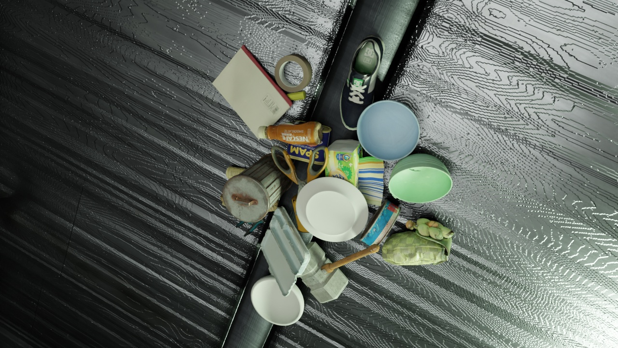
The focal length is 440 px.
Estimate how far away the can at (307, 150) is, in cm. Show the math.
Endpoints: (290, 123), (331, 130)
Actual size ≈ 11.1 cm
Apparent size = √((331 − 290)² + (130 − 123)²) = 42 px
Depth = focal length × actual size ÷ apparent size = 440 × 11.1 ÷ 42 = 116.3 cm
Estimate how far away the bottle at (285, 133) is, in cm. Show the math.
Endpoints: (257, 133), (322, 133)
Actual size ≈ 16.5 cm
Apparent size = 322 − 257 = 65 px
Depth = focal length × actual size ÷ apparent size = 440 × 16.5 ÷ 65 = 111.7 cm
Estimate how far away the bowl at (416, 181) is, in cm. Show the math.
Endpoints: (388, 181), (452, 181)
Actual size ≈ 15.7 cm
Apparent size = 452 − 388 = 64 px
Depth = focal length × actual size ÷ apparent size = 440 × 15.7 ÷ 64 = 107.9 cm
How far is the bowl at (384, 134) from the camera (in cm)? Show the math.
Endpoints: (356, 130), (419, 130)
Actual size ≈ 15.5 cm
Apparent size = 419 − 356 = 63 px
Depth = focal length × actual size ÷ apparent size = 440 × 15.5 ÷ 63 = 108.3 cm
